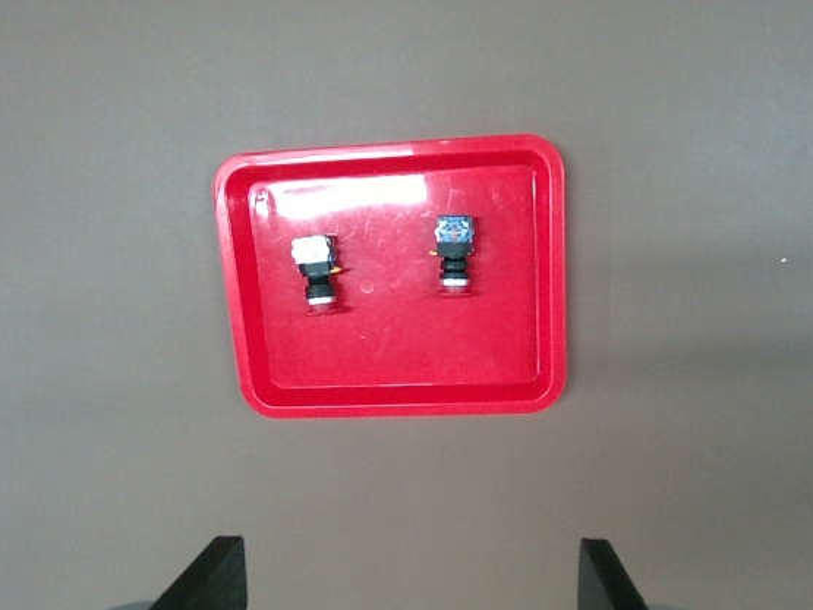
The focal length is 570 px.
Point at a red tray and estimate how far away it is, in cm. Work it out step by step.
Location: (403, 348)
Edge pixels: (226, 286), (562, 271)
Apparent size = sqrt((562 - 226)^2 + (286 - 271)^2) = 336 px
Actual size: about 33.2 cm
Depth = focal length * actual size / apparent size = 570 * 33.2 / 336 = 56.3 cm
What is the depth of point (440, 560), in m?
0.66
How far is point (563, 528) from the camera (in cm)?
63.5
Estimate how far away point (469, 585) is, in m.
0.66
